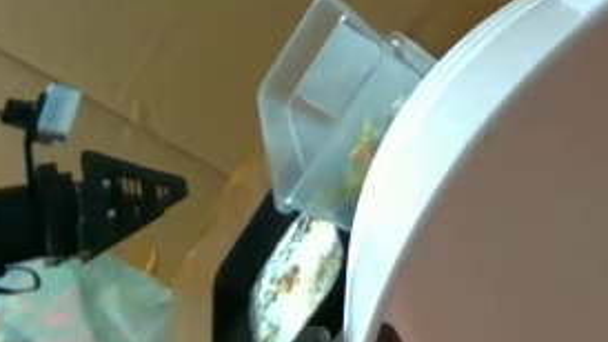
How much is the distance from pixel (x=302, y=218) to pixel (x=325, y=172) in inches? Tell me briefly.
That's roughly 7.1 in.

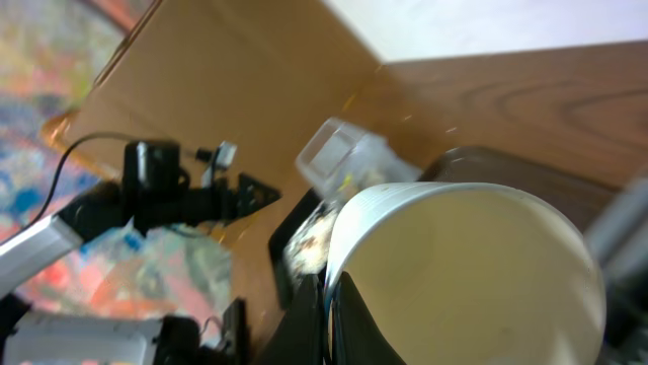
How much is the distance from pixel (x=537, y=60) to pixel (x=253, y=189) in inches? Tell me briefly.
That's roughly 18.8 in.

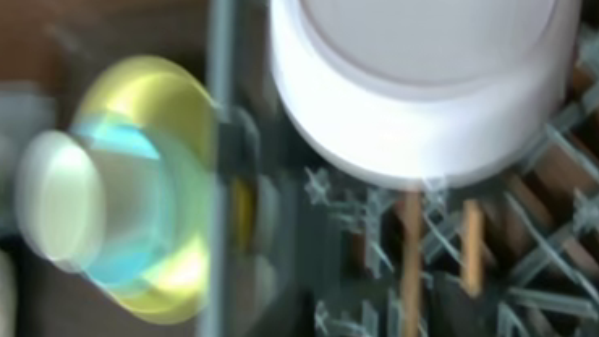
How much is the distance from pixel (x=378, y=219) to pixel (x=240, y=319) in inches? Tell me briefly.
That's roughly 3.5 in.

